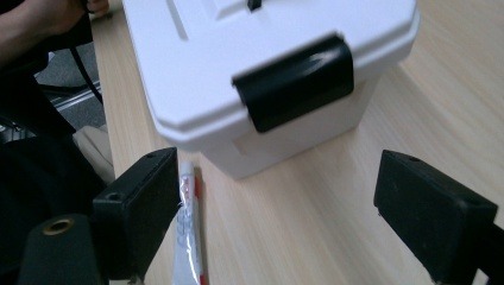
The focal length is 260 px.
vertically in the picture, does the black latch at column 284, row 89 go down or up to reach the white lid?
Up.

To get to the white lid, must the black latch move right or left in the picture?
Left.

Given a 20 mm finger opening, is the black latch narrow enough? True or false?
False.

